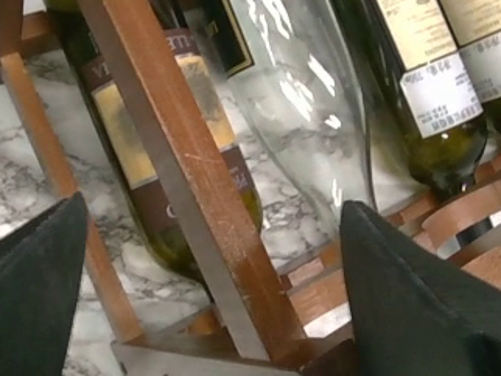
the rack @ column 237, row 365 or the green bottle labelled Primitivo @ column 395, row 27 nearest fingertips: the rack
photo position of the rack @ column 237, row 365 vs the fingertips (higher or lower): lower
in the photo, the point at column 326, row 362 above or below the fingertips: below
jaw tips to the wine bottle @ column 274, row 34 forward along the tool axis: 0.21 m
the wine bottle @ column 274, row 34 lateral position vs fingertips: 0.03 m right
